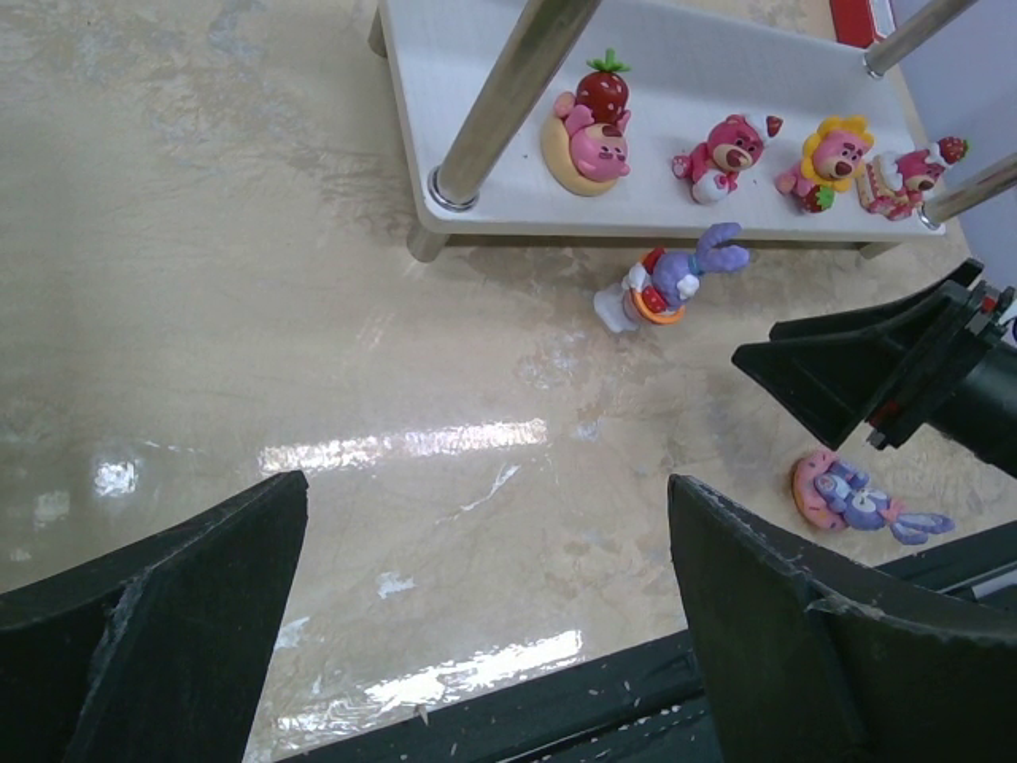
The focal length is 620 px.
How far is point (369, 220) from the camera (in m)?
0.398
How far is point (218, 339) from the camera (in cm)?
34.0
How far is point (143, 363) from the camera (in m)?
0.321
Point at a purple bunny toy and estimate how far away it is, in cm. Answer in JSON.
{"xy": [655, 290], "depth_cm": 40.9}
